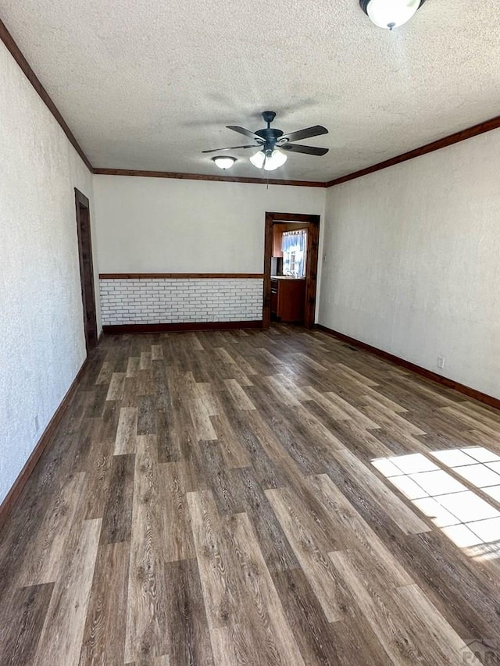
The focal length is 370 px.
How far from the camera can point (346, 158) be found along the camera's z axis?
510 cm

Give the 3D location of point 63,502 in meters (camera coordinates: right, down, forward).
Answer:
(-1.08, 0.98, 2.17)

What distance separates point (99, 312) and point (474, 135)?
5572 mm

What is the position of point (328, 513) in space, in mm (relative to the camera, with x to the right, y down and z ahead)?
(445, 1023, 2123)

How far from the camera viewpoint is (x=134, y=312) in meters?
6.55

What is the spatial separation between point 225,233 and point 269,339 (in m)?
2.08

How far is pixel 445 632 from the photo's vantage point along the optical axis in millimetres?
1456

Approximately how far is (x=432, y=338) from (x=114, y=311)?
4970 millimetres

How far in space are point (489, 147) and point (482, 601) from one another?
12.4ft

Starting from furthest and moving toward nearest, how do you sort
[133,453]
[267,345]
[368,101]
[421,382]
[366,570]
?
[267,345] > [421,382] > [368,101] > [133,453] > [366,570]

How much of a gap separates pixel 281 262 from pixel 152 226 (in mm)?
4179

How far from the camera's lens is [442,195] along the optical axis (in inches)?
165

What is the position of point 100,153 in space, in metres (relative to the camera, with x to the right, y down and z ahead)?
(-1.99, -2.38, 4.97)

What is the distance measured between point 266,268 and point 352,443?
4.67 meters

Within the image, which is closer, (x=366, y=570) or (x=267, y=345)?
(x=366, y=570)

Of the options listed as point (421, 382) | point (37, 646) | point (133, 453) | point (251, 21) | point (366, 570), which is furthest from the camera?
point (421, 382)

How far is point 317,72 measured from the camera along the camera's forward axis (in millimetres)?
2693

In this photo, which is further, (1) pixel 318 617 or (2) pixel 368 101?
(2) pixel 368 101

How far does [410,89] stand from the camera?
2938mm

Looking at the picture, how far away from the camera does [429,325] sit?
14.6ft

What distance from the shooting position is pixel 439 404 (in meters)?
3.69

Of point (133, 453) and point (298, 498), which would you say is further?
point (133, 453)

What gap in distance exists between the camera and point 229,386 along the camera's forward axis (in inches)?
160
